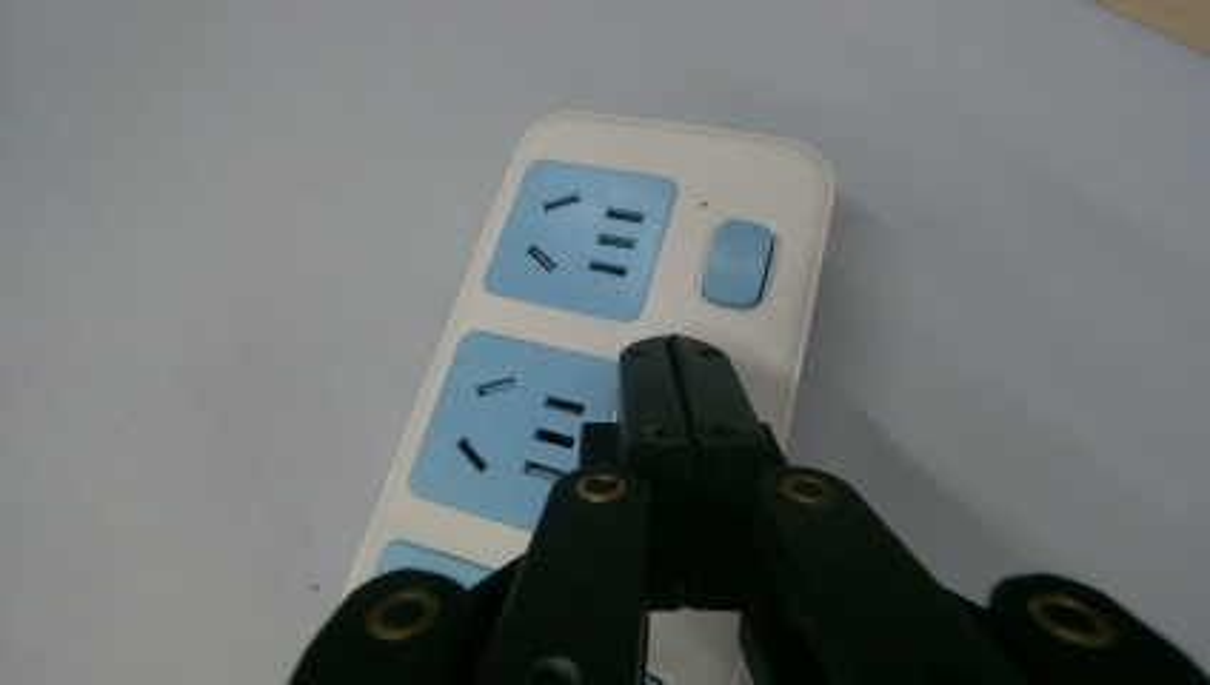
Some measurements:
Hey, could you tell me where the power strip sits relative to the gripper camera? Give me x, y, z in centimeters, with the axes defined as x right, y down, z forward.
(1.1, -2.2, 12.4)
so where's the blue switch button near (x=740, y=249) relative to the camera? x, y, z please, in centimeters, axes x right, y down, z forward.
(2.7, -1.8, 12.1)
